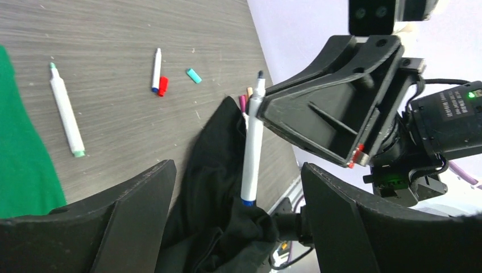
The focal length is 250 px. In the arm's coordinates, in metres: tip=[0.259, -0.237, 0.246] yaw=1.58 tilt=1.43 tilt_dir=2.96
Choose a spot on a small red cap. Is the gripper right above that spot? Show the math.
Small red cap: at (163, 81)
Spot straight below the gripper: (75, 208)
Gap right in the image ≈ 0.067 m
Gap up in the image ≈ 0.211 m
Image right, in the arm's axes = (cos(yaw), sin(yaw)) = (cos(1.58), sin(1.58)) = (-0.009, 1.000)
Image up, in the arm's axes = (-sin(yaw), cos(yaw)) = (-1.000, -0.009)
Move = gap right × image right + gap up × image up = 0.067 × (-0.009, 1.000) + 0.211 × (-1.000, -0.009) = (-0.212, 0.065) m
Goal = tip + move = (0.259, -0.237) + (-0.212, 0.065) = (0.047, -0.172) m
Length of the move = √((-0.212)² + 0.065²) = 0.222 m
Lined up (within 0.02 m)? 0.222 ≥ 0.02, so no
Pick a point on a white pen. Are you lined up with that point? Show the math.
White pen: at (57, 83)
Spot straight below the gripper: (75, 208)
Gap right in the image ≈ -0.061 m
Gap up in the image ≈ 0.128 m
Image right, in the arm's axes = (cos(yaw), sin(yaw)) = (cos(1.58), sin(1.58)) = (-0.009, 1.000)
Image up, in the arm's axes = (-sin(yaw), cos(yaw)) = (-1.000, -0.009)
Move = gap right × image right + gap up × image up = -0.061 × (-0.009, 1.000) + 0.128 × (-1.000, -0.009) = (-0.127, -0.062) m
Goal = tip + move = (0.259, -0.237) + (-0.127, -0.062) = (0.132, -0.299) m
Length of the move = √((-0.127)² + (-0.062)²) = 0.141 m
Lined up (within 0.02 m)? 0.141 ≥ 0.02, so no
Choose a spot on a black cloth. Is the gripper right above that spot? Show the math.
Black cloth: at (211, 233)
Spot straight below the gripper: (75, 208)
Gap right in the image ≈ 0.152 m
Gap up in the image ≈ -0.018 m
Image right, in the arm's axes = (cos(yaw), sin(yaw)) = (cos(1.58), sin(1.58)) = (-0.009, 1.000)
Image up, in the arm's axes = (-sin(yaw), cos(yaw)) = (-1.000, -0.009)
Move = gap right × image right + gap up × image up = 0.152 × (-0.009, 1.000) + (-0.018) × (-1.000, -0.009) = (0.017, 0.152) m
Goal = tip + move = (0.259, -0.237) + (0.017, 0.152) = (0.276, -0.085) m
Length of the move = √(0.017² + 0.152²) = 0.153 m
Lined up (within 0.02 m)? 0.153 ≥ 0.02, so no
